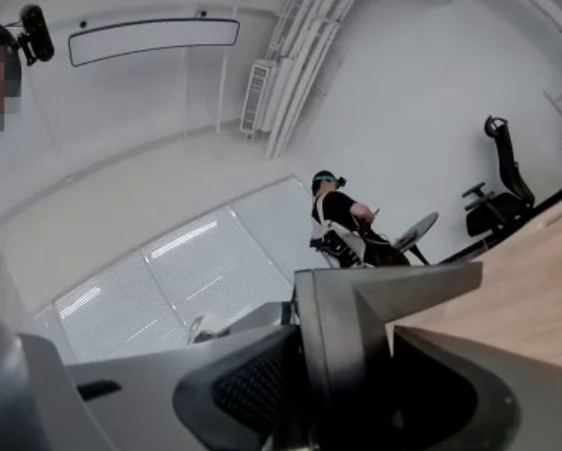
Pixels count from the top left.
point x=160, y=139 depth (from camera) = 271.0 cm
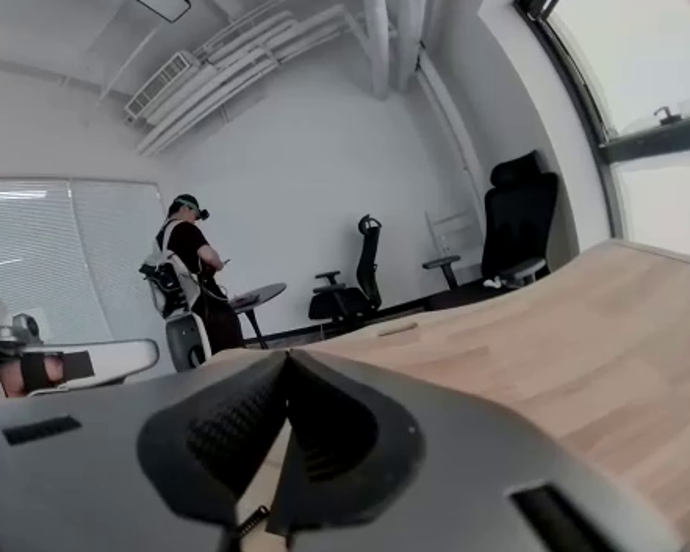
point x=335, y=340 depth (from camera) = 74.1 cm
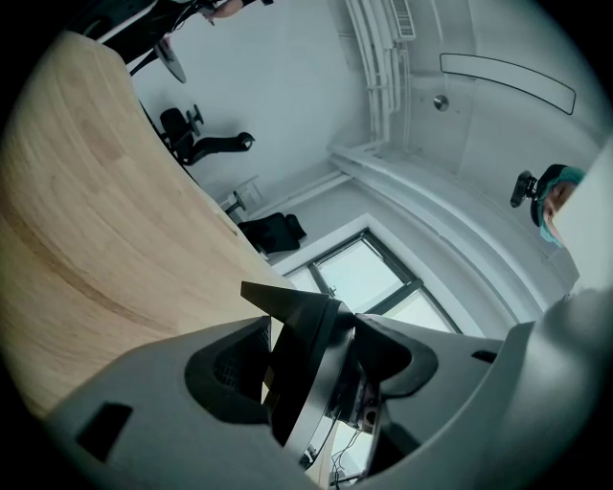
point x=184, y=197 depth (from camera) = 28.5 cm
